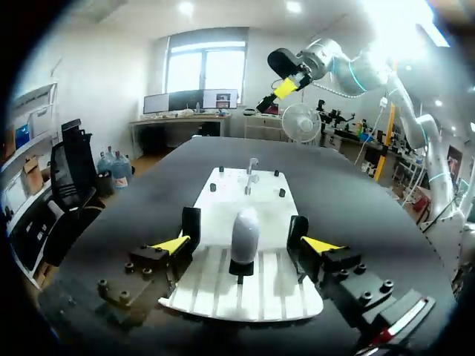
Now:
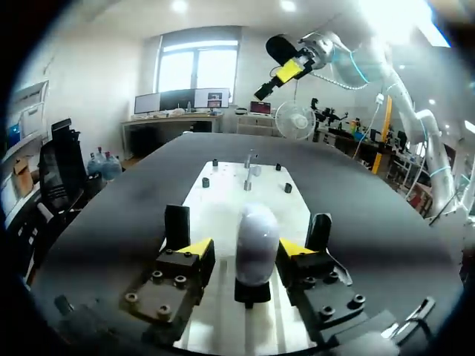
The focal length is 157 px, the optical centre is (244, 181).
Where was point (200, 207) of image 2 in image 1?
[208, 208]
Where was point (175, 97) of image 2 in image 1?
[184, 98]
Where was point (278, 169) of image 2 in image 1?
[276, 175]
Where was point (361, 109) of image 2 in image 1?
[368, 110]
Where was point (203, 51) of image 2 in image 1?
[211, 52]
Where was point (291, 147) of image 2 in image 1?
[293, 152]
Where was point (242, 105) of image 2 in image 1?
[250, 106]
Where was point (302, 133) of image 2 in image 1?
[307, 135]
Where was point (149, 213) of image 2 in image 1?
[166, 212]
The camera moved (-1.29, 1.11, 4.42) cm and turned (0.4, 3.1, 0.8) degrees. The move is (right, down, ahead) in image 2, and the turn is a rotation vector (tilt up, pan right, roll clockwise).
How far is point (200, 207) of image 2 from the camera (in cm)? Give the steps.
Same point in image 1: (208, 208)
Lens distortion: small
With the camera's turn undone = (208, 208) rotated by (-0.4, -3.1, -0.8) degrees = (199, 210)
Parallax in y = 210 - 207 = 3 px, too small to triangulate
Depth ≈ 17.8 cm
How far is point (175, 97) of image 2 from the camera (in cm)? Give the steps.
Same point in image 1: (184, 98)
Lens distortion: too large to triangulate
Depth ≈ 212.2 cm
